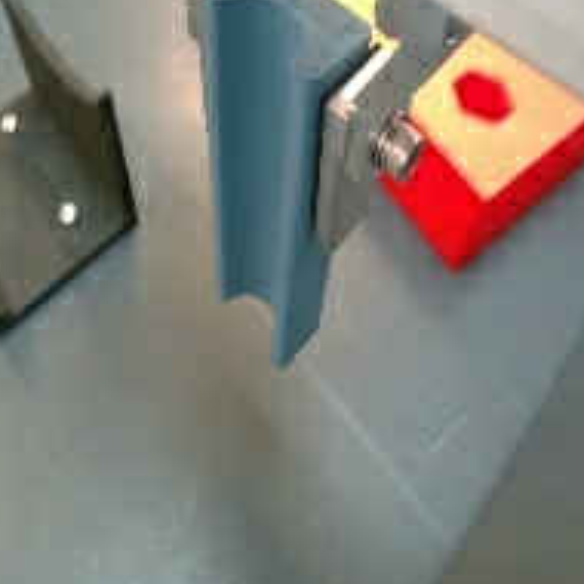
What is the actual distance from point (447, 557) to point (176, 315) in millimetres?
156

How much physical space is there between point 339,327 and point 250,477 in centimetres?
7.7

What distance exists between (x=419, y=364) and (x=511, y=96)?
127mm

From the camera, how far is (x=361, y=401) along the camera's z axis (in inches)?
9.69

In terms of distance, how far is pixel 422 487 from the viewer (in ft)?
0.756

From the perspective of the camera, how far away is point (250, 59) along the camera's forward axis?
0.125 metres

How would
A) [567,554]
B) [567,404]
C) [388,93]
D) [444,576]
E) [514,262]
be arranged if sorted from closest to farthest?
[388,93], [567,554], [444,576], [567,404], [514,262]

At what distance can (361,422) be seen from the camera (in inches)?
9.49

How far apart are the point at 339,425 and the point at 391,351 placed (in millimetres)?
43

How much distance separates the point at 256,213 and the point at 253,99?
34mm

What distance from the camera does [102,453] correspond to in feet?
0.735

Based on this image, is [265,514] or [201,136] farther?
[201,136]

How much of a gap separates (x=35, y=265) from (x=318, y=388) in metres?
0.162

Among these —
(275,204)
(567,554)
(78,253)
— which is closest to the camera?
(275,204)

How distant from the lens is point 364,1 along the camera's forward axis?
0.304m

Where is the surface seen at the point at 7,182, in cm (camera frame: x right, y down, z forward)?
(-17.3, -4.9, 27.7)

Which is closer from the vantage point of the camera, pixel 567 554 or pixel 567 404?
pixel 567 554

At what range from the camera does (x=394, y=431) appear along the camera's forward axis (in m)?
0.240

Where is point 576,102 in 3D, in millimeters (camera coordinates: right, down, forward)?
(160, -80, 275)

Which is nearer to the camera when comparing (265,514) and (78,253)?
(265,514)

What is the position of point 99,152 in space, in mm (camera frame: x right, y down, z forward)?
(-105, -58, 254)

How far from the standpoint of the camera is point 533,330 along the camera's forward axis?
271mm

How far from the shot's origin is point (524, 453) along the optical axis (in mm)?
231
